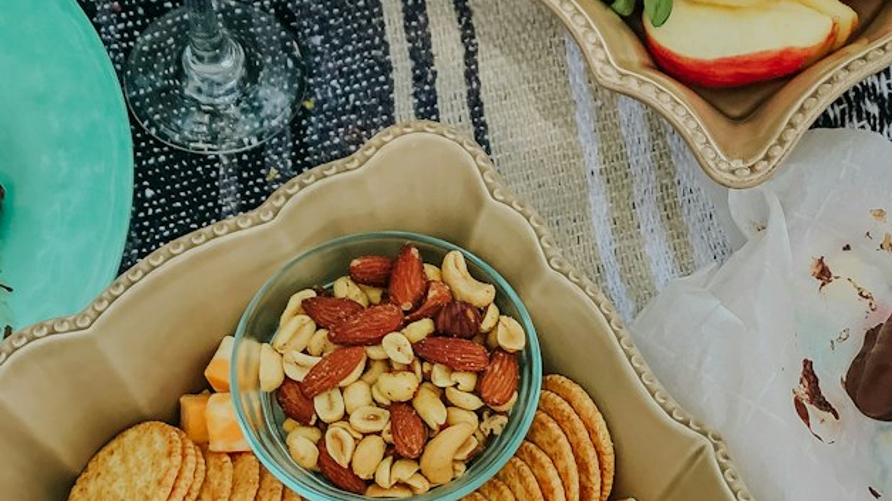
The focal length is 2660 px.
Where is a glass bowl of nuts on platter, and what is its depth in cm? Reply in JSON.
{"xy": [384, 372], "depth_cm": 89.6}
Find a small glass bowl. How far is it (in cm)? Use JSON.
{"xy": [271, 410], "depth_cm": 88.4}
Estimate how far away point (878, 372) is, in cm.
93.1
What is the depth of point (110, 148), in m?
0.947
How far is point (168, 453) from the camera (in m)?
0.869
